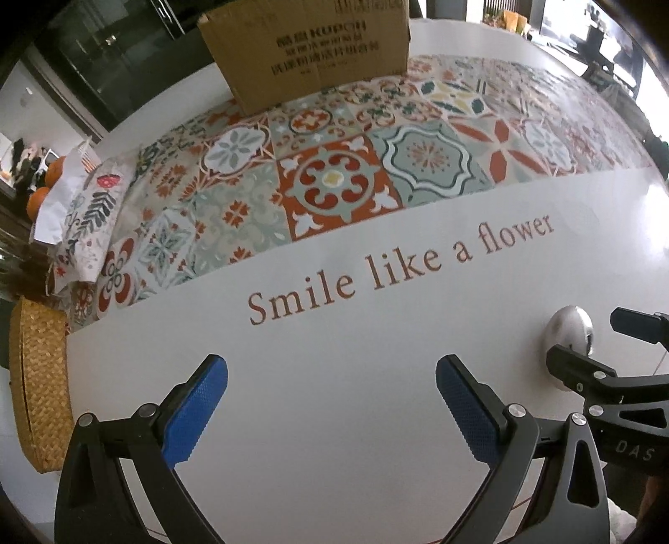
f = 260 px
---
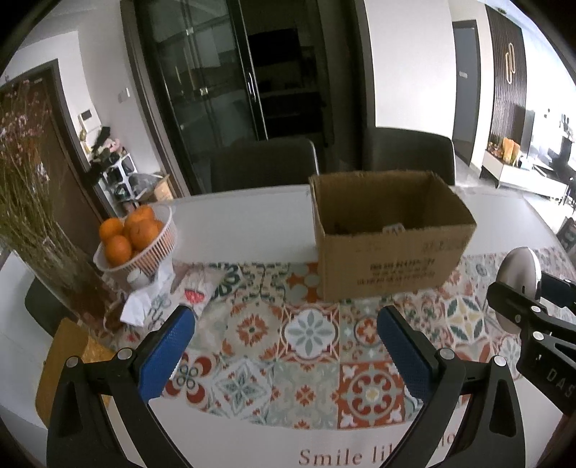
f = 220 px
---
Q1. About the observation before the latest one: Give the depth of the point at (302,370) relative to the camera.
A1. Roughly 17 cm

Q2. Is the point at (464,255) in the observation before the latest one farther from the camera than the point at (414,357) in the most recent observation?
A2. Yes

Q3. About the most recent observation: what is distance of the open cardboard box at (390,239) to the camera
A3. Roughly 24 cm

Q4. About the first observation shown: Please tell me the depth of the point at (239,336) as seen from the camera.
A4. Roughly 18 cm

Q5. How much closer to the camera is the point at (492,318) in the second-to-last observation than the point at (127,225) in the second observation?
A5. 27 cm

